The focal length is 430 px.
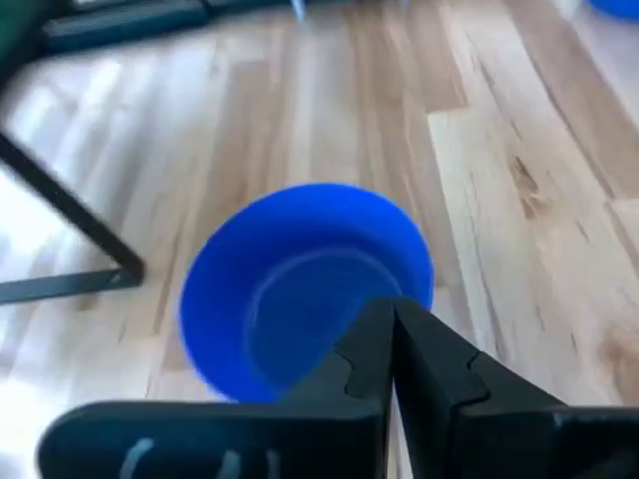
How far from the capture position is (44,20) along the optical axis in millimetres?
206

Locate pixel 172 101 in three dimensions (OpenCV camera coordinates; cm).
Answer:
(-11.7, -11.1, 36.0)

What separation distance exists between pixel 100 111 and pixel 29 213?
10.6 cm

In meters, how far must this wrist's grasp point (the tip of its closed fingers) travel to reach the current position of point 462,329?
0.10

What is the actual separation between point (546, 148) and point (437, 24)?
0.16 metres

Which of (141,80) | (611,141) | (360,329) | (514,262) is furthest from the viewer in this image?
(141,80)

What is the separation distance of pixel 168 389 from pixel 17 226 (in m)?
0.18

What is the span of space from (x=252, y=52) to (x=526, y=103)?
0.753 feet

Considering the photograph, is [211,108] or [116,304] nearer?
[116,304]

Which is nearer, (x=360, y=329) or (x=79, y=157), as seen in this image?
(x=360, y=329)

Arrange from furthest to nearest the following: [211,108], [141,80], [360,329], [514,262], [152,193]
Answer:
[141,80] → [211,108] → [152,193] → [514,262] → [360,329]

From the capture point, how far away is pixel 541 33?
30.5 cm

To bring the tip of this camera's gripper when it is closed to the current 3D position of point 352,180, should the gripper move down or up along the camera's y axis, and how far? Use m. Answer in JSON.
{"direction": "up", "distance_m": 0.057}

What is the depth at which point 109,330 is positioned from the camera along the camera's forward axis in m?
0.25

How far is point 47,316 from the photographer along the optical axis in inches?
10.39

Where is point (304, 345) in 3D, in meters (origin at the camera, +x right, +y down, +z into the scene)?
(-0.007, 0.051, 0.208)

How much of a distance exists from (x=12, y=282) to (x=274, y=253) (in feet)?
0.58

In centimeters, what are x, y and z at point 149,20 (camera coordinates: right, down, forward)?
(-15.7, -20.4, 41.9)

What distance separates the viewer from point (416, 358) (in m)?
0.08

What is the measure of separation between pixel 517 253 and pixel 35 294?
279 millimetres

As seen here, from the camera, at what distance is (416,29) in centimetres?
34.2

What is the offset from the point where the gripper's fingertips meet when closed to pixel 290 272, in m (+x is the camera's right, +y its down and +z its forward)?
(-0.035, -0.003, 0.124)

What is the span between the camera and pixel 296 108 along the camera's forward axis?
12.58 inches

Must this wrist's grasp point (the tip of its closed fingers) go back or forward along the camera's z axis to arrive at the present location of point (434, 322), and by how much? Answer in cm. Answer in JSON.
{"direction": "back", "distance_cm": 2.1}

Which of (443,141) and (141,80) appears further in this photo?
(141,80)

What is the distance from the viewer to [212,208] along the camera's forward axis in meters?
0.28

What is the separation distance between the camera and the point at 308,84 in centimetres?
33.3
